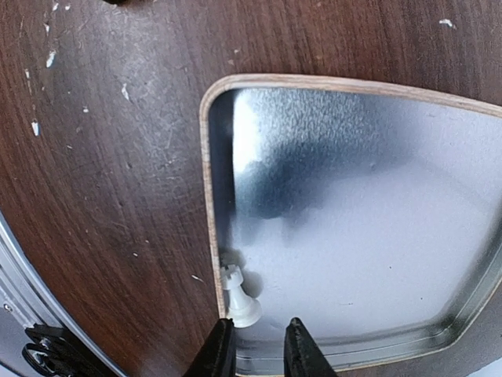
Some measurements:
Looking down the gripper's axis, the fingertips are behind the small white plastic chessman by 20 millimeters.
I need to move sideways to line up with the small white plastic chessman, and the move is 6 millimeters left.
